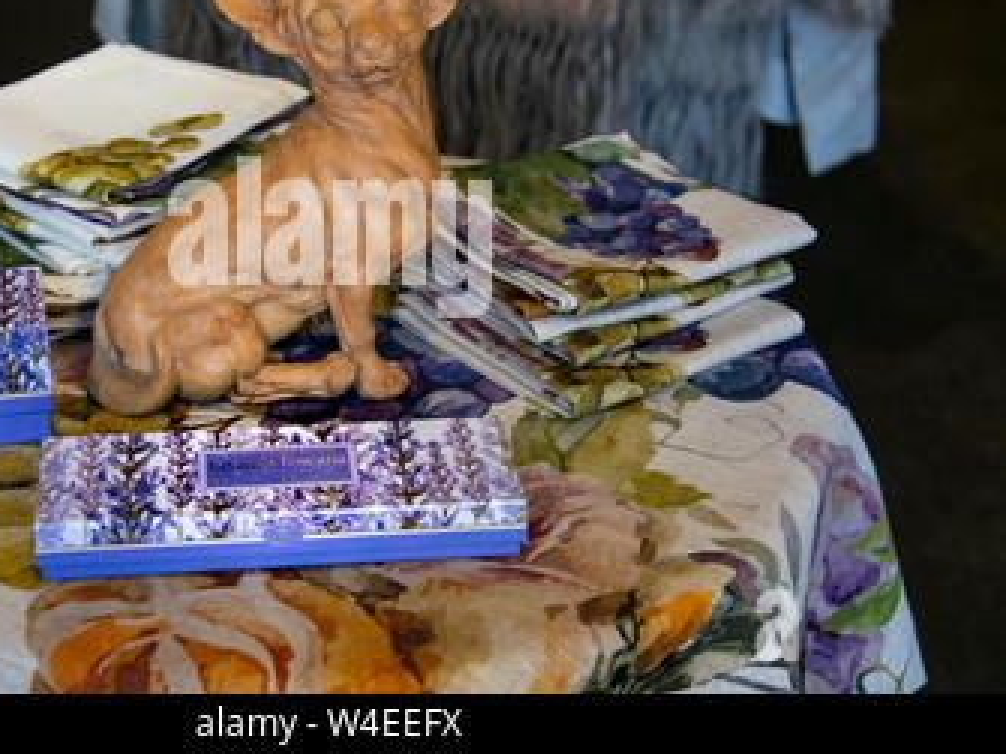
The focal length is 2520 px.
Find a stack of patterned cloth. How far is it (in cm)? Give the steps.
Pixel: (602, 277)
Edge pixels: (400, 298), (791, 271)
Size in the image = √((791 − 400)² + (298 − 271)²) = 392 px
Real size ≈ 20.0 cm
Distance from the camera = focal length × real size / size in the image = 2520 × 20.0 / 392 = 128.6 cm
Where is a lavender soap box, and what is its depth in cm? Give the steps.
Pixel: (277, 497)
Edge pixels: (37, 509), (518, 485)
Size in the image = √((518 − 37)² + (509 − 485)²) = 482 px
Real size ≈ 21.4 cm
Distance from the camera = focal length × real size / size in the image = 2520 × 21.4 / 482 = 111.9 cm
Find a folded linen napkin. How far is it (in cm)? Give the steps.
Pixel: (614, 367)
Edge pixels: (406, 328), (803, 328)
Size in the image = 803 − 406 = 397 px
Real size ≈ 19.9 cm
Distance from the camera = focal length × real size / size in the image = 2520 × 19.9 / 397 = 126.3 cm
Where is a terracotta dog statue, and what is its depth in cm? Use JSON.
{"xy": [325, 145], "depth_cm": 121.5}
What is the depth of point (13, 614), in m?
1.101
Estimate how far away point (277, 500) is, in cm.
111.6
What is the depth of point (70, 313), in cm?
131.5
